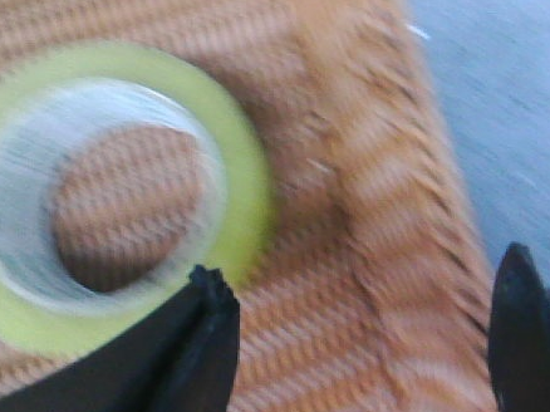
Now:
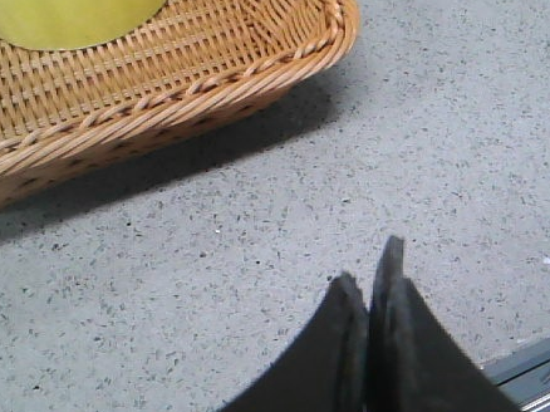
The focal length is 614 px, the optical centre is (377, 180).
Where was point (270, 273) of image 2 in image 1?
out of view
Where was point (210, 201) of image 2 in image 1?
out of view
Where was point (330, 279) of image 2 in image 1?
out of view
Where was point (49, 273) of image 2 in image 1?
out of view
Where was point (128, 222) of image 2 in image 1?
out of view
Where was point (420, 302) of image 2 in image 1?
on the gripper
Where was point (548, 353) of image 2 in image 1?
out of view
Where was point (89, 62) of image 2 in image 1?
hidden
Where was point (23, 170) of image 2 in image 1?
out of view
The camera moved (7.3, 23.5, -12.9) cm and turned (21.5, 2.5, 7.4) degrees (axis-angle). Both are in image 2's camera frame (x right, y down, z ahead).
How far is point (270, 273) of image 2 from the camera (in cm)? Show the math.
Same point in image 1: out of view, so can't triangulate
Depth by eye ≈ 28.8 cm
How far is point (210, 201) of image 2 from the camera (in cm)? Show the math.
Same point in image 1: out of view, so can't triangulate
Depth by eye ≈ 30.6 cm
